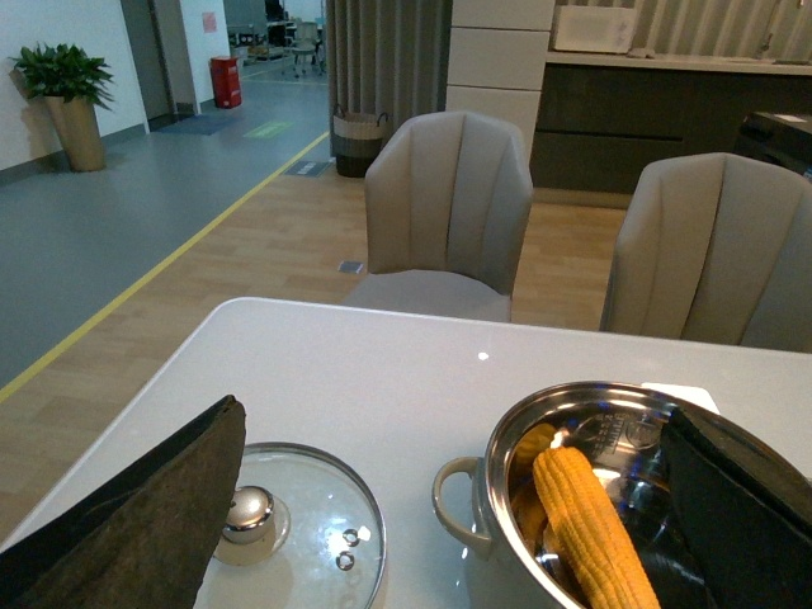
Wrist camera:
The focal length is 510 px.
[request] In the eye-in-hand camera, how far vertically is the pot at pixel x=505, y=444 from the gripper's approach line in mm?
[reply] down by 215
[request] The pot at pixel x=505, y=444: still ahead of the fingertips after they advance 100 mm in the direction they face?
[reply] yes
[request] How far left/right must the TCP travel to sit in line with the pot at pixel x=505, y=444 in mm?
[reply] right by 70
